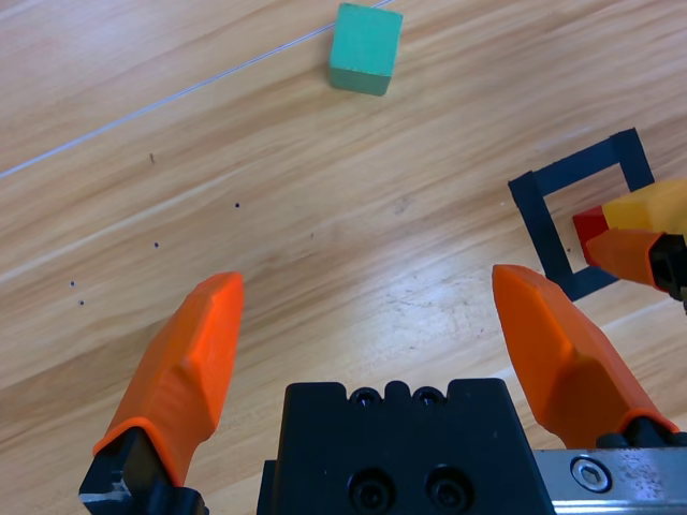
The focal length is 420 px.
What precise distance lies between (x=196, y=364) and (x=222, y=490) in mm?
285

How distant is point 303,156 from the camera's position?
30.7 cm

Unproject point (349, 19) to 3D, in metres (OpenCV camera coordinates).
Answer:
(0.004, -0.150, 0.261)

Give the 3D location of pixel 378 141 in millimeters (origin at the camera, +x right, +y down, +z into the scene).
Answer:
(26, -87, 307)

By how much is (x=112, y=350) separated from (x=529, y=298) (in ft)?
1.011

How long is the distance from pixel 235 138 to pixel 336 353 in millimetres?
175

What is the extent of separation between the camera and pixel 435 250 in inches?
12.35

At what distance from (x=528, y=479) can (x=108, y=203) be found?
0.324m

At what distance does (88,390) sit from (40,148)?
0.183 meters

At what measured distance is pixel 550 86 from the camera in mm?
305

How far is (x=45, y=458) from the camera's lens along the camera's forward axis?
12.63 inches

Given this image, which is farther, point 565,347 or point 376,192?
point 376,192

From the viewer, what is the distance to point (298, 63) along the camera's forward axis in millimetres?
302

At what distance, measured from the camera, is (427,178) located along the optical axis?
1.015ft

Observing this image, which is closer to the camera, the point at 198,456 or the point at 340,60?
the point at 340,60

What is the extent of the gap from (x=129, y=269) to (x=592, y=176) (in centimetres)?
35.0

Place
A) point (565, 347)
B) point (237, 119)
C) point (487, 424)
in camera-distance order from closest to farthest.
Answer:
point (487, 424)
point (565, 347)
point (237, 119)

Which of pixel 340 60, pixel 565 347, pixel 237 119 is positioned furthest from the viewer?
pixel 237 119

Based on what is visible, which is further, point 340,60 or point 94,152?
point 94,152

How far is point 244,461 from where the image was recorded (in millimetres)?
324

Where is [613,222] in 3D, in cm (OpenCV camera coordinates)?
(17.0, -2.4, 26.2)

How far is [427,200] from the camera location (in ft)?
1.020

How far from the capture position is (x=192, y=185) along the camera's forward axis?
1.009ft
